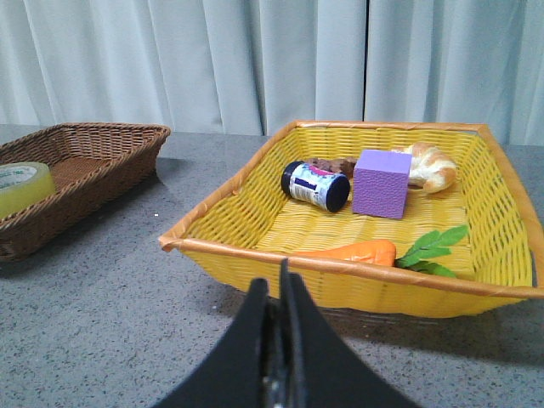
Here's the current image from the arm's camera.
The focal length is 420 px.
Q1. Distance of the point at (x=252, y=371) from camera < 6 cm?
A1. No

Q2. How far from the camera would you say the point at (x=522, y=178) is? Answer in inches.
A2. 23.2 in

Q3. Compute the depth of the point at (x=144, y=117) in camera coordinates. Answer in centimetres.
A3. 91.6 cm

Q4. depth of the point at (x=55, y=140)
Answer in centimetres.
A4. 72.5 cm

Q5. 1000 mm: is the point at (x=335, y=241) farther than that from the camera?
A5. No

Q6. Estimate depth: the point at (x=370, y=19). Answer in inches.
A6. 26.7 in

